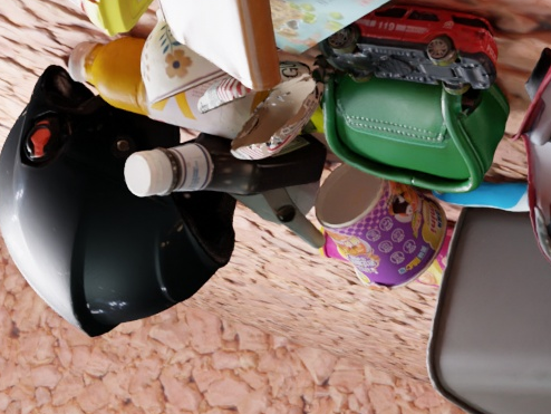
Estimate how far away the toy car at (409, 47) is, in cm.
67.0
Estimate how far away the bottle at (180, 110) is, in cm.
88.4
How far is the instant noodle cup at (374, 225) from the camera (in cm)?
100.7
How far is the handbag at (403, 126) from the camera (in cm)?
74.9
